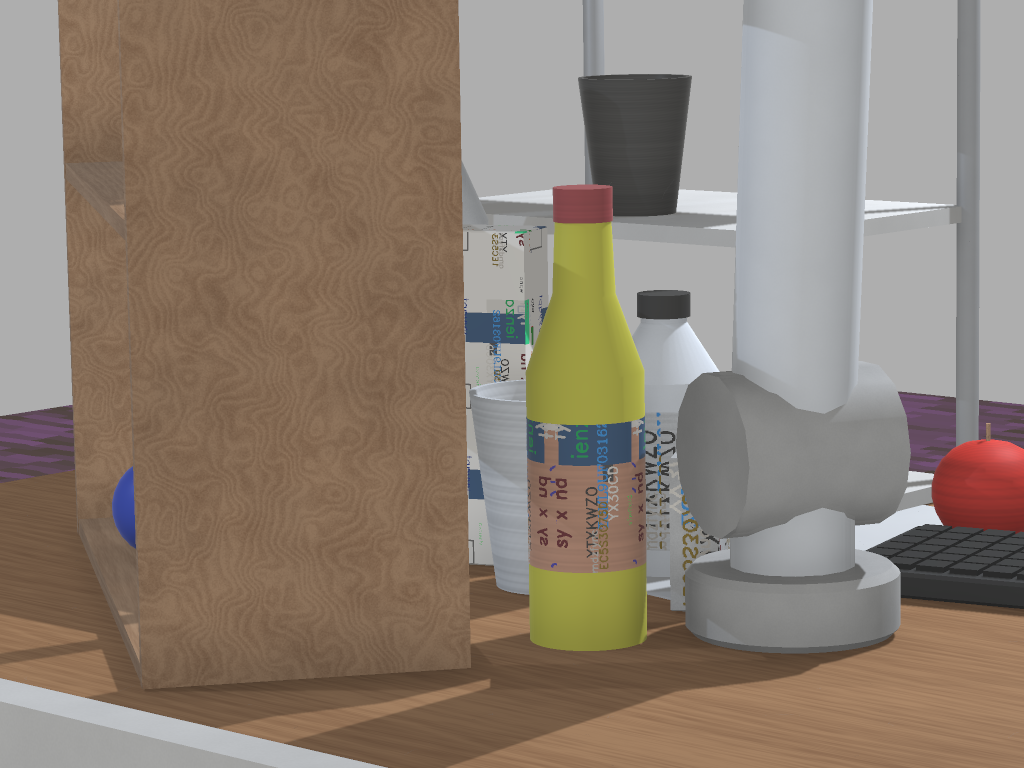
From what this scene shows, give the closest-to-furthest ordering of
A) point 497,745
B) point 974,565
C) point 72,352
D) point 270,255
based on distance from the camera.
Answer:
1. point 497,745
2. point 270,255
3. point 974,565
4. point 72,352

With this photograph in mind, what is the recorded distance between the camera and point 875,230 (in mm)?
1913

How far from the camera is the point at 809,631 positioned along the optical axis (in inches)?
62.07

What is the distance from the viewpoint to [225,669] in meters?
1.54

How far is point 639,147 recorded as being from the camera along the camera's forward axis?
6.349ft

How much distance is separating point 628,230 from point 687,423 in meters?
0.30

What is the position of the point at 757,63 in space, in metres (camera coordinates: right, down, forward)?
(0.120, -0.157, 1.556)

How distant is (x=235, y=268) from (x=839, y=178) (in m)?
0.30

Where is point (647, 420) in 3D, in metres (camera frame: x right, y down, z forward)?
(0.075, 0.020, 1.760)

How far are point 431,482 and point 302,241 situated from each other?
0.439ft

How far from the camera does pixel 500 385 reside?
177.3 centimetres

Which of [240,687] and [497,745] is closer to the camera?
[497,745]

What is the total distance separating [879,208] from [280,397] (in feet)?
1.88

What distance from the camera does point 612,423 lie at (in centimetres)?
158.6

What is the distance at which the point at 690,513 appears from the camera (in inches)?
65.88

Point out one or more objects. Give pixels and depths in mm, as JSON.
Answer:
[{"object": "cup", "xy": [636, 138], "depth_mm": 1934}]

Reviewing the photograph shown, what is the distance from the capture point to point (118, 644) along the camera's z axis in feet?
5.36
